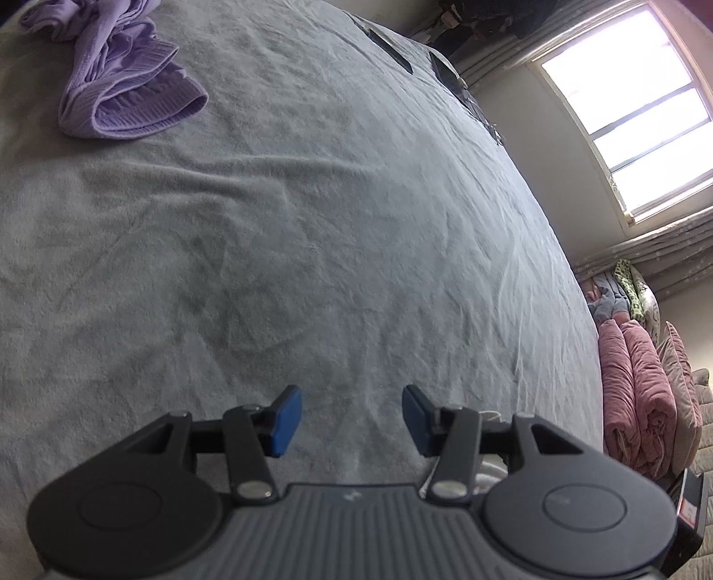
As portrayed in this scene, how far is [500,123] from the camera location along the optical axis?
1.899 metres

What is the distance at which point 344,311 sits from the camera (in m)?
0.232

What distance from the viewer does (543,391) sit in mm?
470

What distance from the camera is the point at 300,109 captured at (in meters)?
0.284

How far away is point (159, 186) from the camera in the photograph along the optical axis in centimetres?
16.5

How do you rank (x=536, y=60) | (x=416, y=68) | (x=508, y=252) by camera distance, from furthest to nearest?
(x=536, y=60), (x=416, y=68), (x=508, y=252)

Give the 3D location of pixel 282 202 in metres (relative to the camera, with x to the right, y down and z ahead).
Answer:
(-0.049, -0.080, 0.227)

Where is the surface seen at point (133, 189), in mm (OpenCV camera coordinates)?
(-126, -72, 153)

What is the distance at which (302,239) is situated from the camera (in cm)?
22.8

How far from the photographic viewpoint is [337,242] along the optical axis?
251mm

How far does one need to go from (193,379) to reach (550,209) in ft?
8.331

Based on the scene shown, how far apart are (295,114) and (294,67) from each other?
10.3 cm

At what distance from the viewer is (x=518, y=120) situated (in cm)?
182.2

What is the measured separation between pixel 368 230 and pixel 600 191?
2.448 m

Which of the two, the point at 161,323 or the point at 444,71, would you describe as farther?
the point at 444,71

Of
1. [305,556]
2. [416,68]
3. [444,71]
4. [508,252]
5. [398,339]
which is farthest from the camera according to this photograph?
[444,71]

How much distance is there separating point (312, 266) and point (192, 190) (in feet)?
0.314

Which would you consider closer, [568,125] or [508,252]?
[508,252]

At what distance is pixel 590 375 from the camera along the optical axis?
859mm

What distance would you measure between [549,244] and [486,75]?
1502mm

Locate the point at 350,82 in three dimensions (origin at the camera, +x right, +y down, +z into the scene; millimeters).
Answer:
(0, -324, 385)

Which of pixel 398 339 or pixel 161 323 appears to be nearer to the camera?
pixel 161 323

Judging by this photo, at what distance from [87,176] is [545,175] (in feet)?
8.285
